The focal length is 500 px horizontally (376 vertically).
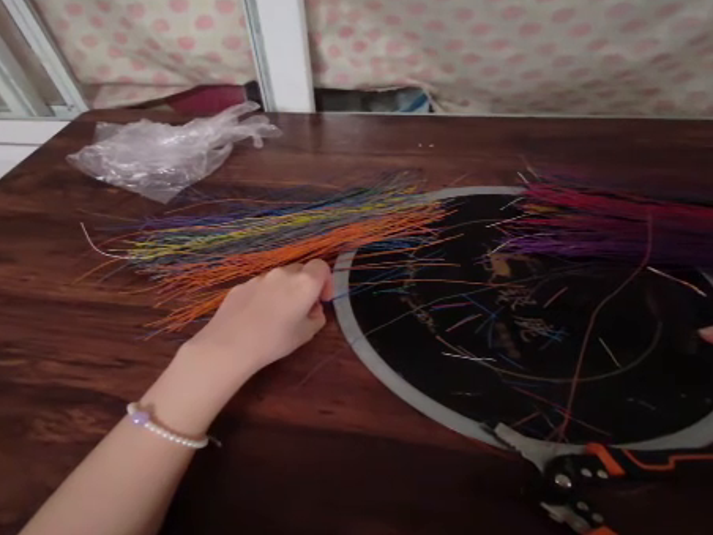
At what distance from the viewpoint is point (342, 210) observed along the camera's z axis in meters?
0.48

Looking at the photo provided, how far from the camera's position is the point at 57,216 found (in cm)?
49.4

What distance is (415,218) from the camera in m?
0.48

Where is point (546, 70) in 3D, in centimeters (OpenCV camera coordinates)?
(27.3, -37.3, 67.6)

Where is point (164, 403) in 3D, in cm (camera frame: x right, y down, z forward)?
(-10.7, 9.7, 29.1)

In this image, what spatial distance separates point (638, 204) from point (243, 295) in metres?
0.36

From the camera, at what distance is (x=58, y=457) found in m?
0.35

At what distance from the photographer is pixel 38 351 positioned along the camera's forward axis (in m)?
0.39

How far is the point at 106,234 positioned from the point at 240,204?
0.458 feet

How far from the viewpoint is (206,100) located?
2.692ft

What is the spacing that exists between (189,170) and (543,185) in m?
0.36

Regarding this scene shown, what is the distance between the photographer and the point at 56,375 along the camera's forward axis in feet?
1.25

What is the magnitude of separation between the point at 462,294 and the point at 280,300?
0.17m

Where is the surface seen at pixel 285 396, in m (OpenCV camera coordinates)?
(-0.051, 0.115, 0.374)

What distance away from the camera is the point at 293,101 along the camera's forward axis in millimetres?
630

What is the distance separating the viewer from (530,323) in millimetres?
420

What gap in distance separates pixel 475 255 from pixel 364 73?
1.355 ft

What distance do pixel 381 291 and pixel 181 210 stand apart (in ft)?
0.78
